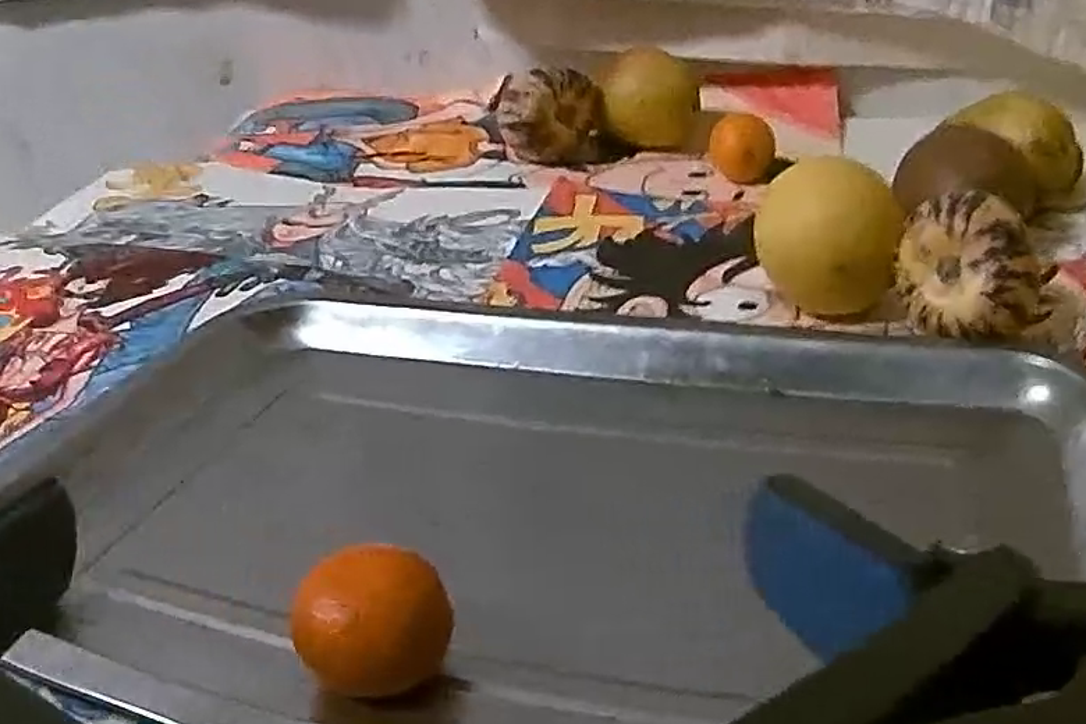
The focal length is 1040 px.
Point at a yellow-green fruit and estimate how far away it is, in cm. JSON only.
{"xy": [649, 87], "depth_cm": 53.4}
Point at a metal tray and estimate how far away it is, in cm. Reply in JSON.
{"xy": [572, 469], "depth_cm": 28.5}
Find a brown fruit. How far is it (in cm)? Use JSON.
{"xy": [958, 156], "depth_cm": 37.1}
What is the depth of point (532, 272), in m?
0.415
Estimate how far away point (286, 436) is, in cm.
32.0
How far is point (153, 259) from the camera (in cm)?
44.5
